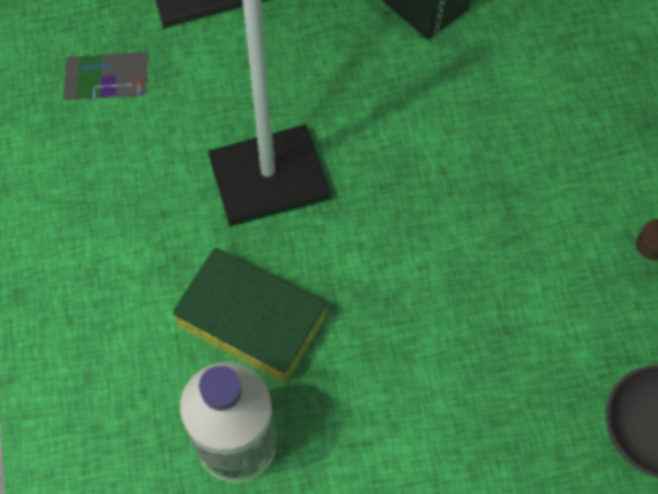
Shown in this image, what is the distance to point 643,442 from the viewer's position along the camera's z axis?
0.843 metres

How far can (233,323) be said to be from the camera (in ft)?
2.808

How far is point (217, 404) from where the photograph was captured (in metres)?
0.696

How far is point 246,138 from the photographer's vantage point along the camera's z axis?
3.200 ft

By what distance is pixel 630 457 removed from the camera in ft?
2.711
